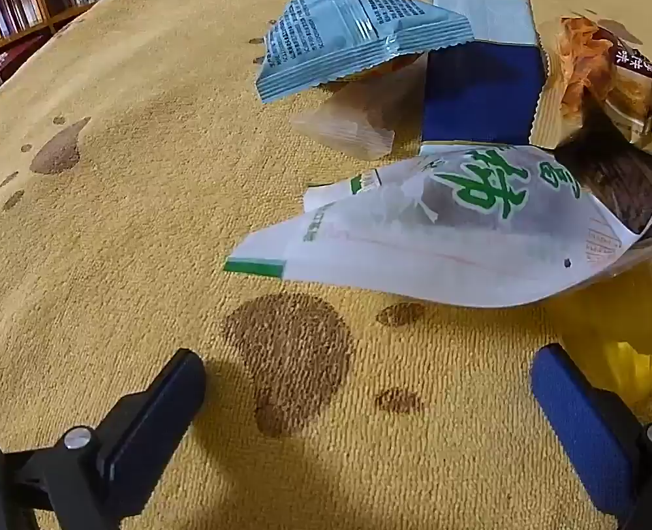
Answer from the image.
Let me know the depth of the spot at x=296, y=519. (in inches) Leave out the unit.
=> 4
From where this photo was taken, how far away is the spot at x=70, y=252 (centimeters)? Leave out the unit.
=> 14
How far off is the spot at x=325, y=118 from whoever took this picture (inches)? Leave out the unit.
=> 6
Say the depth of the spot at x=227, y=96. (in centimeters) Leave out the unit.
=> 19
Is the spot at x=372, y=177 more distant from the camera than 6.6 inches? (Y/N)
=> N.
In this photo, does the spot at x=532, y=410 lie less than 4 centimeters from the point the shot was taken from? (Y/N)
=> N.
